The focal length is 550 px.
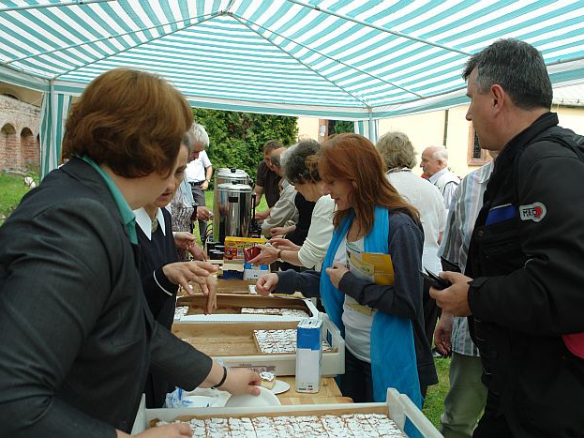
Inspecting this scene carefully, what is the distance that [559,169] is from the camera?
53.8 inches

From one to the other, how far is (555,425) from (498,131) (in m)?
0.82

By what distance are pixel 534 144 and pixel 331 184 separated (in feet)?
3.29

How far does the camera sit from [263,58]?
5.45m

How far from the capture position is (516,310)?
4.59 feet

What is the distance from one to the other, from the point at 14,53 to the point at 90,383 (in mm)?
4508

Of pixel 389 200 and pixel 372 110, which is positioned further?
pixel 372 110

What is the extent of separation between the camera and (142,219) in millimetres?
1883

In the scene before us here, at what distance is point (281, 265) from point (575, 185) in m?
3.83

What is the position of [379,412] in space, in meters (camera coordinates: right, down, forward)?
(0.25, 0.56, 1.60)

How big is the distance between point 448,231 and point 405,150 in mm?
1501

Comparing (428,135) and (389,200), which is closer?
(389,200)

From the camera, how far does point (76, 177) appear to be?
0.93 m

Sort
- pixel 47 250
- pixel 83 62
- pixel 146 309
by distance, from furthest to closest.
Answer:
pixel 83 62
pixel 146 309
pixel 47 250

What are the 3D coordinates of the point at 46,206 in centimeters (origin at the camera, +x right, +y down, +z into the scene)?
(-37, -2, 83)

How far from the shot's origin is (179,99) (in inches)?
40.3

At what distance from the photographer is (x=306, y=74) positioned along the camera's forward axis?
229 inches

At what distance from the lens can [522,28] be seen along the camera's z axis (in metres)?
3.43

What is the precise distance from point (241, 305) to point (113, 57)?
3.63 meters

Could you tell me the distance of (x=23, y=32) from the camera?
4.29 m

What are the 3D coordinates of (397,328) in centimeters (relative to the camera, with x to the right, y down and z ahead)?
(42, 43, 219)

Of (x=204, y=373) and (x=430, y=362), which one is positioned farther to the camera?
(x=430, y=362)

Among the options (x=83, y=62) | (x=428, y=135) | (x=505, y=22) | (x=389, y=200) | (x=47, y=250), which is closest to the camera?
(x=47, y=250)
